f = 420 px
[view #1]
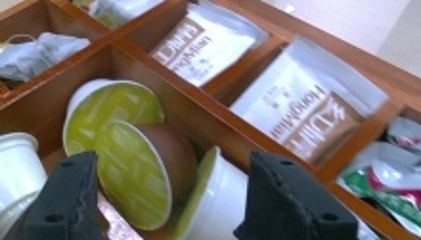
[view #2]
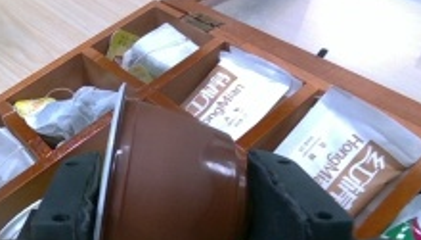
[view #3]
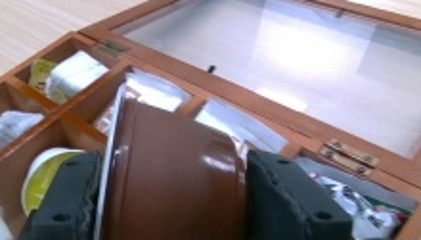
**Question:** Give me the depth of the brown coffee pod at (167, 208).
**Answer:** about 8.3 centimeters

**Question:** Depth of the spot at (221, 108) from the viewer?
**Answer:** about 24.1 centimeters

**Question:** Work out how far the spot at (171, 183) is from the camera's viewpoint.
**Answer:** about 8.5 centimeters

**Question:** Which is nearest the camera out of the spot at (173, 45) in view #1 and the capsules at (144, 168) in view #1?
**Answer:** the capsules at (144, 168) in view #1

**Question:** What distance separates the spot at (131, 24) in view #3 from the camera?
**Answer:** about 34.4 centimeters

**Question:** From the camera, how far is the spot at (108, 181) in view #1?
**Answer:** about 19.8 centimeters

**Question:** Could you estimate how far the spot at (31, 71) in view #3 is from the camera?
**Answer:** about 29.2 centimeters

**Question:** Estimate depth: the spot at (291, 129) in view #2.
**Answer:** about 21.9 centimeters

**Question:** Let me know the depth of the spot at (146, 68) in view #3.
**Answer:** about 27.8 centimeters

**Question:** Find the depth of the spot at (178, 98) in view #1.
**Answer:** about 20.1 centimeters

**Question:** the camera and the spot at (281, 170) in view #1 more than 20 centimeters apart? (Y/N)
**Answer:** N

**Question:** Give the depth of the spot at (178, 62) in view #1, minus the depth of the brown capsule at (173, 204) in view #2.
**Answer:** 15.0 centimeters

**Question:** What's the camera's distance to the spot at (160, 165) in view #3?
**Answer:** about 8.6 centimeters

